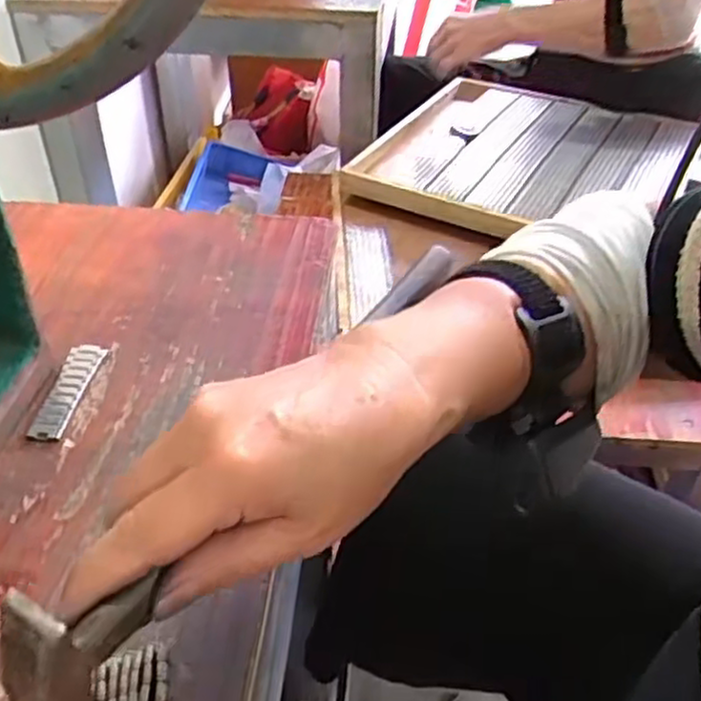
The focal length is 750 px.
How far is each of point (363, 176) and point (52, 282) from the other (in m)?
0.573

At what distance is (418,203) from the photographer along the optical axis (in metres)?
0.970

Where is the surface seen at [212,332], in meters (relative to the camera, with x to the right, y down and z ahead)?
(-0.086, -0.011, 0.462)

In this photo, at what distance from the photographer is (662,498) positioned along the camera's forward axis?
562mm

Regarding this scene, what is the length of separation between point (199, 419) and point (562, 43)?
0.936 meters

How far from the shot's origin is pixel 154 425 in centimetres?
40.2

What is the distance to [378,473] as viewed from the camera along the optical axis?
25.1cm

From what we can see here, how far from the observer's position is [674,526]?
0.558 m

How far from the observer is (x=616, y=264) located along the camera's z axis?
1.115 ft

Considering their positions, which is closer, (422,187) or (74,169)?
(422,187)

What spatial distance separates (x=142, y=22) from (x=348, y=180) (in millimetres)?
637

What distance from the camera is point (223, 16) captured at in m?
0.975

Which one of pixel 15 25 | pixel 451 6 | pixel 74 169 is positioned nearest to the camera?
pixel 15 25

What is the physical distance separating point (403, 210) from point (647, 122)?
43.9 centimetres

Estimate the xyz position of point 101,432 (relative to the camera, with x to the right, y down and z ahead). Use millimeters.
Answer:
(-132, 43, 396)

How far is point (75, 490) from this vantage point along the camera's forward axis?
0.365m

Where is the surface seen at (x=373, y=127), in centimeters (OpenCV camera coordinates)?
(3.8, -36.3, 121.0)

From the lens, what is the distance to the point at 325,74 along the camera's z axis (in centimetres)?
166.5

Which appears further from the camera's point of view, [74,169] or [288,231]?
[74,169]

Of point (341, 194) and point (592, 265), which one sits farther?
point (341, 194)

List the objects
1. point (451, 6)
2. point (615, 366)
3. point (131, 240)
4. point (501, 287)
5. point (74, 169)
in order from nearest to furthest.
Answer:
point (501, 287)
point (615, 366)
point (131, 240)
point (74, 169)
point (451, 6)

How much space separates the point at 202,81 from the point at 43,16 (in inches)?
45.24

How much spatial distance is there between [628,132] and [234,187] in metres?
0.819
